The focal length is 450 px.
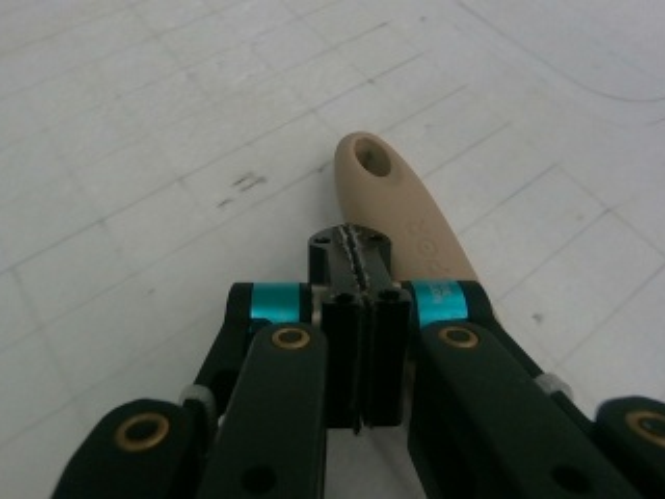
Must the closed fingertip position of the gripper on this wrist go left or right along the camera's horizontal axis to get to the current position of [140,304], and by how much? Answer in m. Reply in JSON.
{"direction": "left", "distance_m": 0.047}

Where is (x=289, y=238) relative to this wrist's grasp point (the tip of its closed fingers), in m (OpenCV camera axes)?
(-0.012, -0.009, 0.006)

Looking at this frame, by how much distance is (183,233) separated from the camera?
0.116 m

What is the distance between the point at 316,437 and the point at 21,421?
79mm

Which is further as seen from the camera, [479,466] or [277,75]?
[277,75]

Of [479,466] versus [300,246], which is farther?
[300,246]

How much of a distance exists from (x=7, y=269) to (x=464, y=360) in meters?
0.109

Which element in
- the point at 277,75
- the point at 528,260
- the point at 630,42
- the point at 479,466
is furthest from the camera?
the point at 630,42

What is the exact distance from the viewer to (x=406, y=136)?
13.9cm

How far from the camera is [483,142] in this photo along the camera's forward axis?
0.140 m

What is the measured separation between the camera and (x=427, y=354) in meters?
0.066

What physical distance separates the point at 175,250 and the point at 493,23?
140 mm

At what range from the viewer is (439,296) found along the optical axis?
7.8 cm

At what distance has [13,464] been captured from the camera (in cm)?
8.8

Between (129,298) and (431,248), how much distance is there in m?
0.071

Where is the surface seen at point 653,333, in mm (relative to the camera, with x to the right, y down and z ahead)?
(79, 21, 116)

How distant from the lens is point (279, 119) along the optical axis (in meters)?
0.137

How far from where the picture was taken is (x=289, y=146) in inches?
5.22

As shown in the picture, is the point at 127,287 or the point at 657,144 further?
the point at 657,144

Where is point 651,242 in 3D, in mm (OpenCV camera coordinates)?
(87, -2, 129)

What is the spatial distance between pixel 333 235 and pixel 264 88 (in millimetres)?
73

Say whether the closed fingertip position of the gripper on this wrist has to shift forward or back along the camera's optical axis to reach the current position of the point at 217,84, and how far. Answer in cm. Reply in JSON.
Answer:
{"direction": "forward", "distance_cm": 2.9}

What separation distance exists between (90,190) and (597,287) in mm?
137

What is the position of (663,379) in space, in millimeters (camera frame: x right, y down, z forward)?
(77, 30, 111)

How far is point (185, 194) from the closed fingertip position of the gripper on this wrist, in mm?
47

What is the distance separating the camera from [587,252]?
12.6 cm

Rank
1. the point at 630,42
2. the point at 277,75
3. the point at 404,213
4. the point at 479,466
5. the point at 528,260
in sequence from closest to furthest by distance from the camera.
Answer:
1. the point at 479,466
2. the point at 404,213
3. the point at 528,260
4. the point at 277,75
5. the point at 630,42
